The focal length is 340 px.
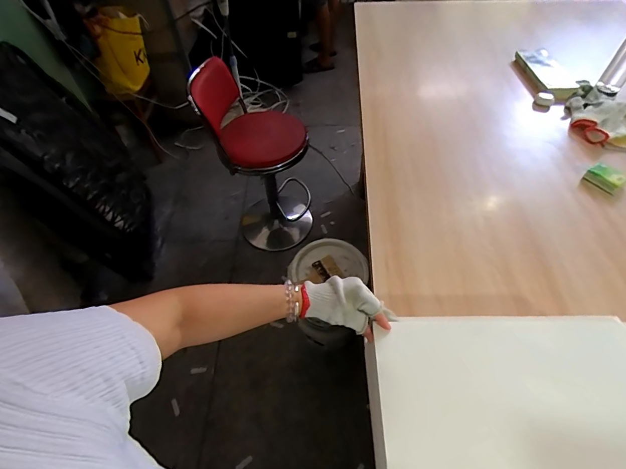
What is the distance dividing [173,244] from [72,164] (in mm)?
587

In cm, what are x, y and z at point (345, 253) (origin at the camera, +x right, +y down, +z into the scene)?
(10.5, 6.0, 108.6)

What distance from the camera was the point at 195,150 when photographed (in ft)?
6.851

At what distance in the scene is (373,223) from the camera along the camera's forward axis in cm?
74.4

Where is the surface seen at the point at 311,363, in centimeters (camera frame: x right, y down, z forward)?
(-0.5, 49.1, 129.0)

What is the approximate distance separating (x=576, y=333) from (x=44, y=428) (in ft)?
1.950

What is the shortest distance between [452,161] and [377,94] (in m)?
0.341

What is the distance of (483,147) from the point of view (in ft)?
2.872

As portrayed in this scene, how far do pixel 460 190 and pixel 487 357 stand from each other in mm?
441

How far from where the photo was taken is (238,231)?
66.95 inches

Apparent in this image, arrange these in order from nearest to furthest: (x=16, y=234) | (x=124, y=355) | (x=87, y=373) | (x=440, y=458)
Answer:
1. (x=87, y=373)
2. (x=124, y=355)
3. (x=440, y=458)
4. (x=16, y=234)

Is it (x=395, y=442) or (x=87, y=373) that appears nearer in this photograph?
(x=87, y=373)

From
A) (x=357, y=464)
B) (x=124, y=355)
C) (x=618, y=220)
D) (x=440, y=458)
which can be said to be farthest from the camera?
(x=357, y=464)

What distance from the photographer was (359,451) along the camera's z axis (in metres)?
1.132

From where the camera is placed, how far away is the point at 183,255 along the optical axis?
1.681 metres

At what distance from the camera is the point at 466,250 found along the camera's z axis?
0.726 metres

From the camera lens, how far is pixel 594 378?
438mm

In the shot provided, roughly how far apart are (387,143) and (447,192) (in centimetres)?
21.0

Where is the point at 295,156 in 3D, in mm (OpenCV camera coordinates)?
(-68, -298, 1296)

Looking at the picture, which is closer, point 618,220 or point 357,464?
point 618,220

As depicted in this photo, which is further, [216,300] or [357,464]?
[357,464]

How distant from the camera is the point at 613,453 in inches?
15.26

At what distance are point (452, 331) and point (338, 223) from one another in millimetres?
1232
